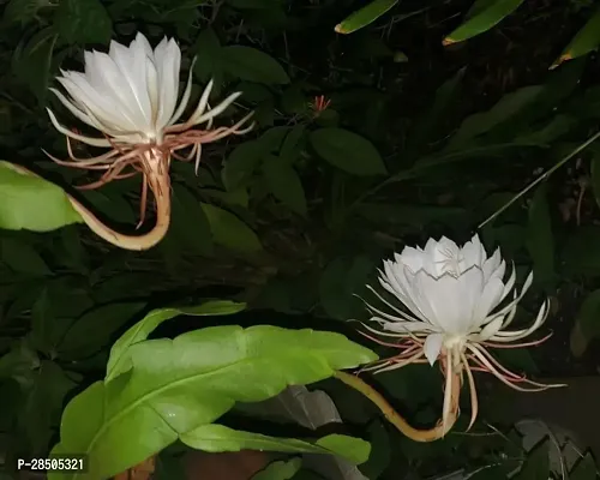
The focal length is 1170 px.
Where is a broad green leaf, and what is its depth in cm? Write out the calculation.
Pixel: (271, 443)
Edges: (180, 436), (367, 450)
Apparent span = sqrt((367 - 180)**2 + (450 - 436)**2) = 188 px
Actual span ~ 15.6 cm
Distance = focal length * actual span / apparent span = 1170 * 15.6 / 188 = 97.1 cm
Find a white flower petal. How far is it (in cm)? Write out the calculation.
Pixel: (167, 79)
Edges: (161, 130), (166, 37)
Apparent span = sqrt((166 - 161)**2 + (130 - 37)**2) = 93 px
Actual span ~ 8.1 cm
Distance = focal length * actual span / apparent span = 1170 * 8.1 / 93 = 101.9 cm
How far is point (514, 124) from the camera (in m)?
1.353
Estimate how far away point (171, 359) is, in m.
0.949
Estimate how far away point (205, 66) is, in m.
1.324
